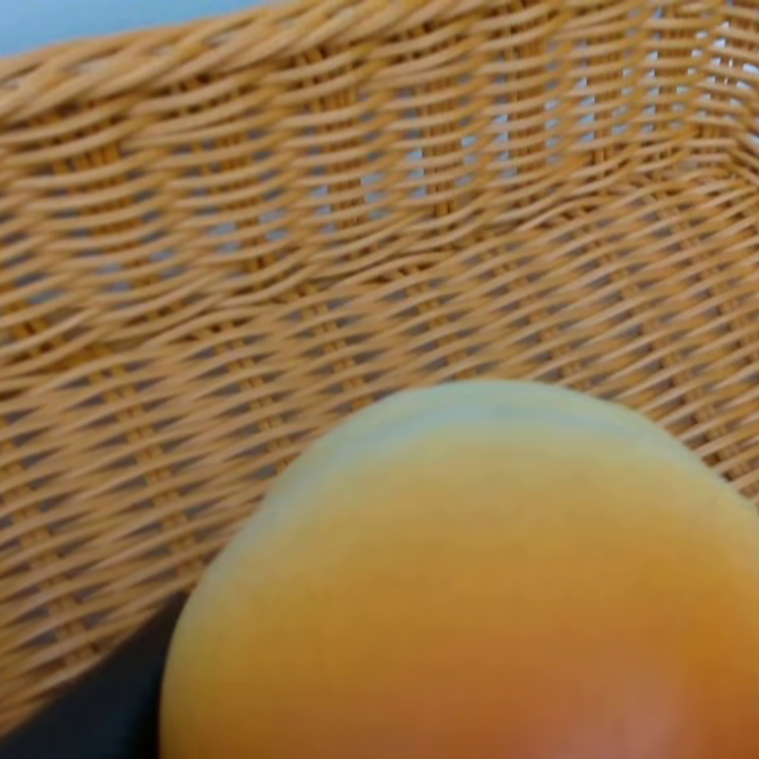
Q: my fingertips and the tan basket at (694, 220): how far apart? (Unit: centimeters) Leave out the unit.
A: 17.4
